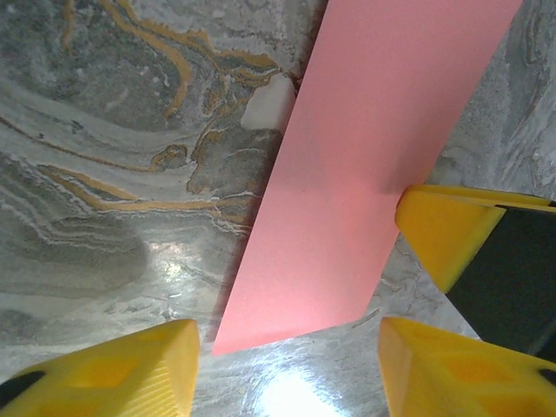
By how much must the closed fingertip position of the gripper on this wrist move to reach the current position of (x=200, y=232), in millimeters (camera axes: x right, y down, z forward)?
(-26, -28, 11)

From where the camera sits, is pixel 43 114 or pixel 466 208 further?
pixel 466 208

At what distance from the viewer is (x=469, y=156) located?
0.631 ft

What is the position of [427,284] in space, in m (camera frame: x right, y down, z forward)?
(0.103, 0.053, 0.240)

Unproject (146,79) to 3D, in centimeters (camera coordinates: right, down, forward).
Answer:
(-3.1, -2.9, 7.7)

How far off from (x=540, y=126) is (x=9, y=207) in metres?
0.299

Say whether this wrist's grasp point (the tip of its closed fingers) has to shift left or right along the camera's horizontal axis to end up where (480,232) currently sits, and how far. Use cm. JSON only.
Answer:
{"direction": "right", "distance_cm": 6.5}

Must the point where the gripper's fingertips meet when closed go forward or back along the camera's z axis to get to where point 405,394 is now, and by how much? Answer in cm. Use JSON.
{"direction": "back", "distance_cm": 1.9}

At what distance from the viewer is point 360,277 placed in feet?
0.574

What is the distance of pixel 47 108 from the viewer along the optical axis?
0.223 ft

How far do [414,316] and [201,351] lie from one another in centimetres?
18.2

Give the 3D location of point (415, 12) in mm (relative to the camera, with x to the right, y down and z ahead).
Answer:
(46, -68, 117)

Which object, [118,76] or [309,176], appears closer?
[118,76]

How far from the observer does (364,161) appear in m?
0.136

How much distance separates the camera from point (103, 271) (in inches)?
3.55

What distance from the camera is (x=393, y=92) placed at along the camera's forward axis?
0.129 m

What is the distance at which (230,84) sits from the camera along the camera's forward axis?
0.292 feet

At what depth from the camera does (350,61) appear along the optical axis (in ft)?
0.359

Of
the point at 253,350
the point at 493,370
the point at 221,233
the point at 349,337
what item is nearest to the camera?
the point at 493,370

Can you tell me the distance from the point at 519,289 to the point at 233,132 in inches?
4.10

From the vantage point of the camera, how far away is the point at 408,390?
0.072m

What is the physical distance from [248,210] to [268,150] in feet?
0.068

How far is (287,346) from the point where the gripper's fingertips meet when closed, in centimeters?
7.6

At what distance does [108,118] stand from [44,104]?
0.039 feet

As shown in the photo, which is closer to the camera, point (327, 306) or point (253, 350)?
point (253, 350)

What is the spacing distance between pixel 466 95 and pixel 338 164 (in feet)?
0.275

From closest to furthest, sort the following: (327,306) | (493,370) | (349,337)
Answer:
(493,370) < (327,306) < (349,337)
